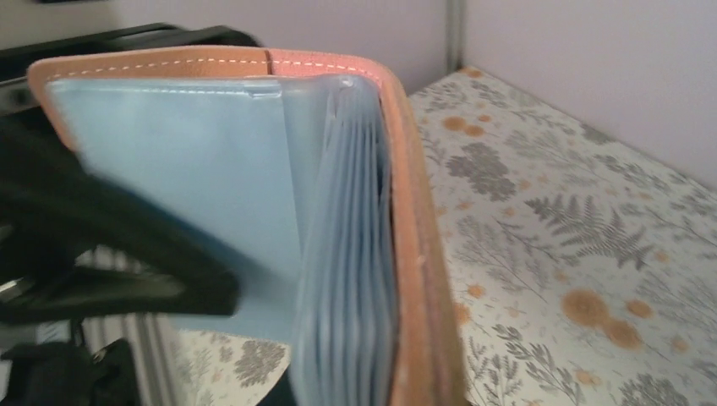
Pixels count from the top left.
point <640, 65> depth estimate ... 48.1 cm
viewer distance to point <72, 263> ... 11.5 cm
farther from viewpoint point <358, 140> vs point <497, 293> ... point <497, 293>
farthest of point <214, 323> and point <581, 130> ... point <581, 130>
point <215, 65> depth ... 8.7 cm
